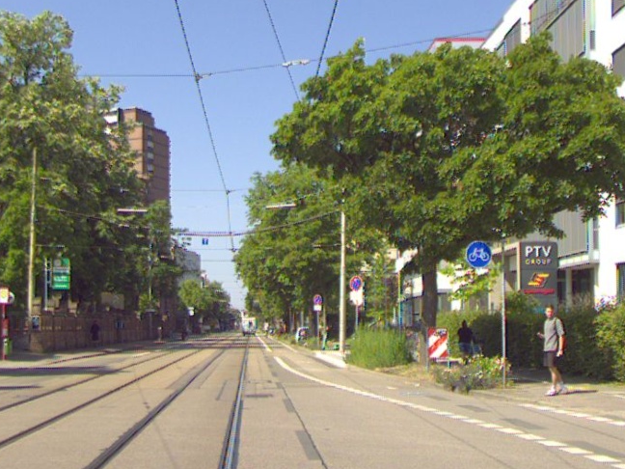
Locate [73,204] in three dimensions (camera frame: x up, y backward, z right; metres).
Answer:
(1.93, -62.51, -15.94)

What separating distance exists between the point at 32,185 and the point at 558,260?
29876mm

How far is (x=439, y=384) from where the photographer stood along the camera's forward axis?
18814 mm

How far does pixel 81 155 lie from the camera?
63702 mm

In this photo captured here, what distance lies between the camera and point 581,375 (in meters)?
20.2

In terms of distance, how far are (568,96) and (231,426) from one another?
14024 millimetres

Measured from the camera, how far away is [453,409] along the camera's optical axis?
13806mm

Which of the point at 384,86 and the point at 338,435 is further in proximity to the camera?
the point at 384,86

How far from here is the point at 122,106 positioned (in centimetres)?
7894

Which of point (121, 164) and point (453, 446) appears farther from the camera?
point (121, 164)

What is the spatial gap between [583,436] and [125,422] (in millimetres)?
5793

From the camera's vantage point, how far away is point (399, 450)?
9719 millimetres

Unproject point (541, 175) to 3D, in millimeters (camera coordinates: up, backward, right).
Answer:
(1302, -22865, 5308)

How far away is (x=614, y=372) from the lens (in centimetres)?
2110

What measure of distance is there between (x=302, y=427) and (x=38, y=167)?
47051 millimetres

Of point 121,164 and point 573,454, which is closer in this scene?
point 573,454

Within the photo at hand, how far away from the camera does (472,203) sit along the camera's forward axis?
22.9 m

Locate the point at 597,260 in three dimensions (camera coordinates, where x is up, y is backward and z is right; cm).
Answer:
(-123, -4593, 1334)

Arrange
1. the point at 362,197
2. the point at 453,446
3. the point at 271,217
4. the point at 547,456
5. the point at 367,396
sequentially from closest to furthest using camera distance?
the point at 547,456 → the point at 453,446 → the point at 367,396 → the point at 362,197 → the point at 271,217

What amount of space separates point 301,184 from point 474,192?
40.8 metres

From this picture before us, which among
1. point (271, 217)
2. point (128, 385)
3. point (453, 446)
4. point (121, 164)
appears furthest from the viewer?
point (121, 164)

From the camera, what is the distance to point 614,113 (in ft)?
75.4

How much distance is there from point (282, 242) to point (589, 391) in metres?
47.3
